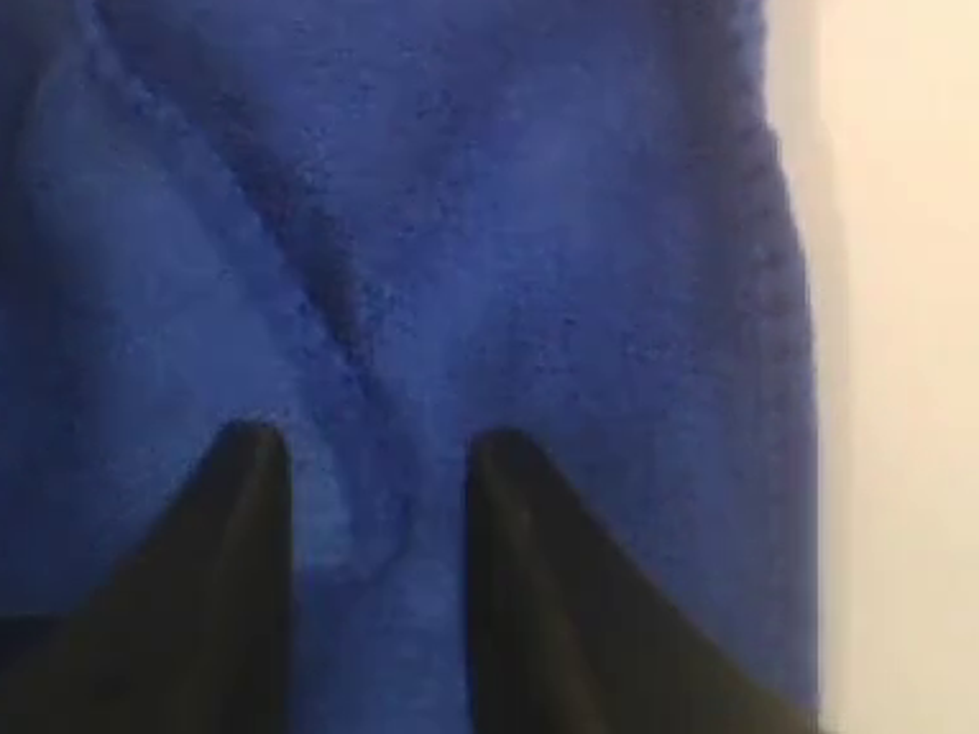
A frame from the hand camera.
Prompt: gripper-frame offset to the blue towel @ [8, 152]?
Response: Using the gripper's own axes, the move from the fingertips to the blue towel is 4.3 cm to the left, 2.2 cm up and 4.5 cm forward.

